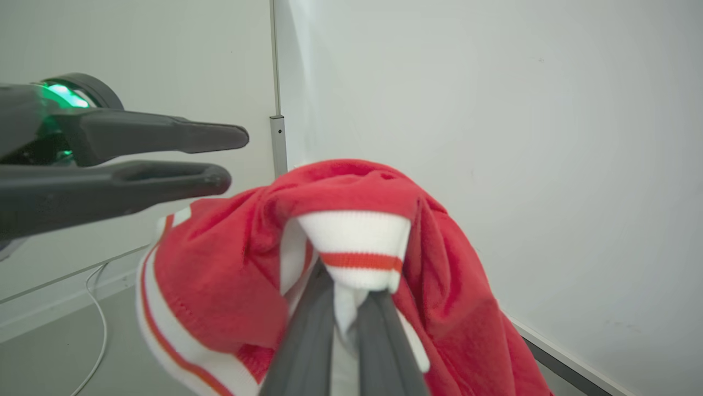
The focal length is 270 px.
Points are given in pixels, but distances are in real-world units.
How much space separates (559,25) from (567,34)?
1.6 centimetres

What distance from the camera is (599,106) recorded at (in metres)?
0.310

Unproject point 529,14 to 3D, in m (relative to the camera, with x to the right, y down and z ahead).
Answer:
(0.229, -0.260, 0.329)

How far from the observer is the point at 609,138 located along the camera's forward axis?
312mm

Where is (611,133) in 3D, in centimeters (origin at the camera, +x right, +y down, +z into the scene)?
(31.4, -10.2, 31.0)

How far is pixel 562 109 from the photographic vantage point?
0.337 meters

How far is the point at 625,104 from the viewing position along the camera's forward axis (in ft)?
0.960

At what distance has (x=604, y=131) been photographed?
31.3 cm

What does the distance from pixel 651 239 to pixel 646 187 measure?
66 mm

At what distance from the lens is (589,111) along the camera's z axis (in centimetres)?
31.8

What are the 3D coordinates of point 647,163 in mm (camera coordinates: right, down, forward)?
(344, -65, 293)

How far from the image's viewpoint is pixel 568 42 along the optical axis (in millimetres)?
312

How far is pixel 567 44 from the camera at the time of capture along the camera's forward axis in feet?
1.027

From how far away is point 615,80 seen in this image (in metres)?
0.292

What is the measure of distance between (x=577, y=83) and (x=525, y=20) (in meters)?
0.106
